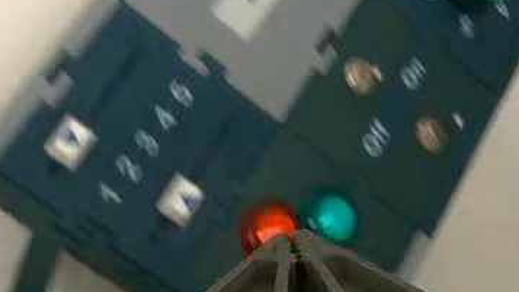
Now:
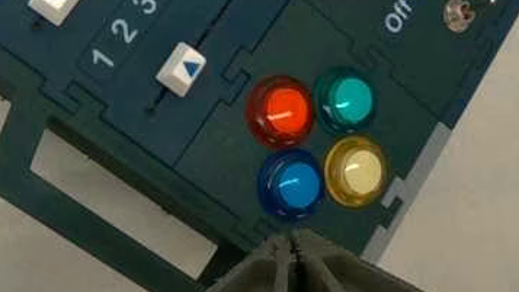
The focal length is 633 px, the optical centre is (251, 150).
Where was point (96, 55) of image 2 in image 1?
[105, 191]
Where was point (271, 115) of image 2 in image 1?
[260, 231]
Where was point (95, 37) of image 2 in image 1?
[103, 175]
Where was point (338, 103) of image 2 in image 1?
[322, 219]
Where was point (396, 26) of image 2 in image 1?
[373, 148]
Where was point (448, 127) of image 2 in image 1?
[428, 236]
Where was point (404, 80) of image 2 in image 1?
[384, 196]
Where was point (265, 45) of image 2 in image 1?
[255, 173]
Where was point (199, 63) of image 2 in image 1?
[196, 193]
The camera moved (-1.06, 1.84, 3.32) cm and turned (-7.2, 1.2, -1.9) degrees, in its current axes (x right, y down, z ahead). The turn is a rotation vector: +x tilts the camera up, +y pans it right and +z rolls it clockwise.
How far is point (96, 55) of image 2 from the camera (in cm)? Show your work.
Match in image 1: (105, 191)
Lens distortion: small
Corrected for the turn = (105, 191) rotated by (7.2, -1.2, 1.9) degrees = (91, 106)
Shift in y = 106 − 55 = 51 px
Pixels from centre = 106 − 150 = -44 px
Depth = (focal length × move down − pixels from centre × move ahead) ÷ shift = (633 × 1.84 − (-44) × 3.32) ÷ 51 = (1164.72 − (-146.08)) ÷ 51 = 1310.8 ÷ 51 = 25.7 cm
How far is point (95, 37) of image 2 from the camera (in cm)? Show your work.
Match in image 1: (103, 175)
Lens distortion: small
Corrected for the turn = (103, 175) rotated by (7.2, -1.2, 1.9) degrees = (89, 90)
Shift in y = 90 − 37 = 53 px
Pixels from centre = 90 − 150 = -60 px
Depth = (focal length × move down − pixels from centre × move ahead) ÷ shift = (633 × 1.84 − (-60) × 3.32) ÷ 53 = (1164.72 − (-199.2)) ÷ 53 = 1363.92 ÷ 53 = 25.7 cm
